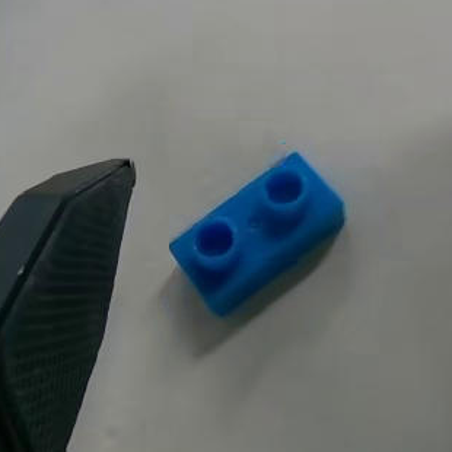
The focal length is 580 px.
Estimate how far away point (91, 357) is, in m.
0.08
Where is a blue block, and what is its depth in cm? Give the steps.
Location: (287, 210)
Opposite edges: (194, 282), (324, 183)
Size in pixels = √((324 − 194)² + (282 − 183)²) = 163 px
True size ≈ 3.0 cm
Depth = focal length × true size ÷ size in pixels = 580 × 3.0 ÷ 163 = 10.7 cm
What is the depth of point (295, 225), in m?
0.11
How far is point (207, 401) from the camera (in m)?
0.10
